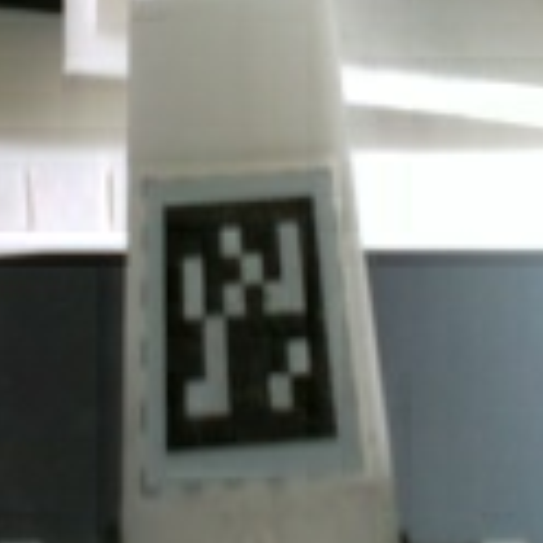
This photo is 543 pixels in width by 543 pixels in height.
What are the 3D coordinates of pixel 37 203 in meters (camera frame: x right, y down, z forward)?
(-0.057, -0.009, 0.165)

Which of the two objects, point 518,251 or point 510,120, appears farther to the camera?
point 518,251

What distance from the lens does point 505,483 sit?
1.004 feet

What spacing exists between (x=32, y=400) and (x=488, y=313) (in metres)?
0.166

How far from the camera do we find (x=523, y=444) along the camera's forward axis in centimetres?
29.4

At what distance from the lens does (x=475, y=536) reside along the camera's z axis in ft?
1.056

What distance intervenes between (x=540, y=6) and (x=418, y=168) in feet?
0.143

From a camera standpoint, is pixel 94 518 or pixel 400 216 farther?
pixel 94 518

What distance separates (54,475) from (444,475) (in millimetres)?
159

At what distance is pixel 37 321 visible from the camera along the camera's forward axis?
232mm

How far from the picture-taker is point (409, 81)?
175mm

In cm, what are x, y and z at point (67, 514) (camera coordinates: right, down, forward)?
(-8.4, 5.6, 28.1)

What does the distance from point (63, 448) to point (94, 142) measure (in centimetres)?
12.0

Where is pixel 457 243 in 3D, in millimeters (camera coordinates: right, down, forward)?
(50, -4, 193)

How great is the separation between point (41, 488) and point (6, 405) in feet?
0.104

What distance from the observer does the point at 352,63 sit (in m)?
0.173

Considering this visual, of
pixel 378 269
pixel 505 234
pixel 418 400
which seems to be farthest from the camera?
pixel 418 400

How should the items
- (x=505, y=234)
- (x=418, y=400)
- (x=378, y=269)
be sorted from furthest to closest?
(x=418, y=400) → (x=378, y=269) → (x=505, y=234)

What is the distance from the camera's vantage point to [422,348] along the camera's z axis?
0.856ft

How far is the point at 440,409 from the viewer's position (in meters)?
0.278

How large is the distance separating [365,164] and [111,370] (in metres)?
0.111

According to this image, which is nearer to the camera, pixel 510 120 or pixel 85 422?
pixel 510 120

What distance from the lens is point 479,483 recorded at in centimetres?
30.4
